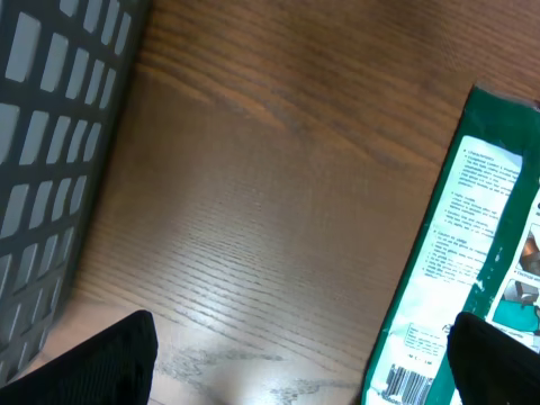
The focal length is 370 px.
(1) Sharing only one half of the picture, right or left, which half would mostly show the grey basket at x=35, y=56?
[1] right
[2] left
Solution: [2]
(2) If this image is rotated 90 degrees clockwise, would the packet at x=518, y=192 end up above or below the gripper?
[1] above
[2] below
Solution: [2]
